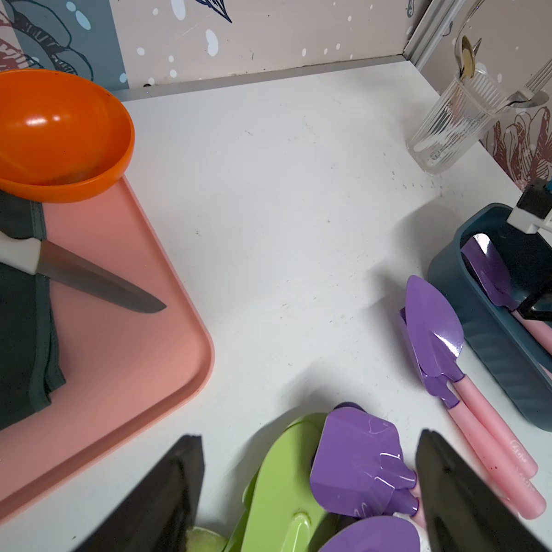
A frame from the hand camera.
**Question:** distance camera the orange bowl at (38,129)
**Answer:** 256 millimetres

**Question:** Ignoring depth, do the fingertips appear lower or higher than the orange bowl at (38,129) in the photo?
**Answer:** lower

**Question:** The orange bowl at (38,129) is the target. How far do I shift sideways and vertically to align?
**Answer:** 225 millimetres left and 69 millimetres up

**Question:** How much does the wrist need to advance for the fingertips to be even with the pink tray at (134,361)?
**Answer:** 119 millimetres

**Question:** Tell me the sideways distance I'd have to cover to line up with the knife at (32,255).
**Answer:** 207 millimetres left

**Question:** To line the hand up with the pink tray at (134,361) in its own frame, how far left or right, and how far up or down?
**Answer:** 135 millimetres left and 77 millimetres down

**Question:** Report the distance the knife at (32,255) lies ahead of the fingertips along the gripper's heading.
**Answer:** 148 millimetres

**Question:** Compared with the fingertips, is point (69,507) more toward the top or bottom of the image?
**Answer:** bottom

